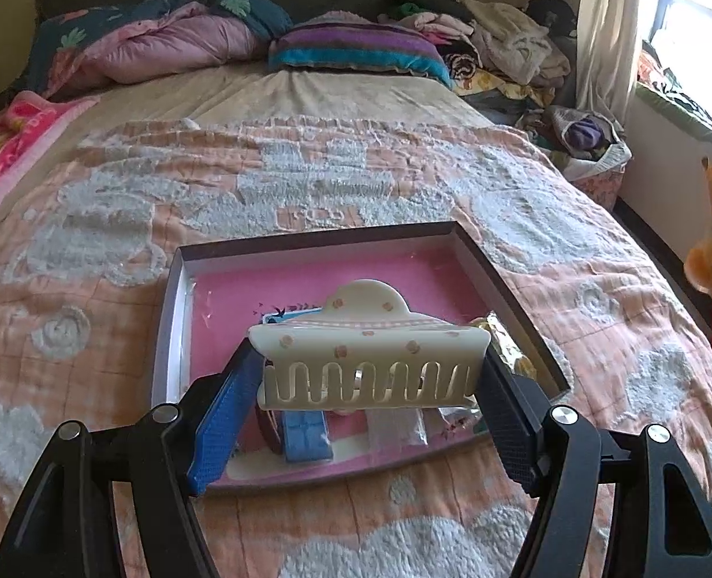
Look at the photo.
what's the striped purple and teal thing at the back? It looks like a pillow or cushion.
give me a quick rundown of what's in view A gripper is holding a cream-colored piece with a row of slots, above an open box with a pink bottom and small items inside. The box sits on a bed with a peach and white patterned cover. Pillows and piled fabric are at the far end, with a curtain and bright window on the right.
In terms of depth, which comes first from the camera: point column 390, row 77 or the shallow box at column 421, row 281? shallow box at column 421, row 281
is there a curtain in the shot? Yes, on the right.
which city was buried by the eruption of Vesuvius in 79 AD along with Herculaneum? Pompeii was buried in that eruption.
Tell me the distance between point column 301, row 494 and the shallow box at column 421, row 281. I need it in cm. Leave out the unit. 24
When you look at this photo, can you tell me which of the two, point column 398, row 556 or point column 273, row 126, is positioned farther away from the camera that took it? point column 273, row 126
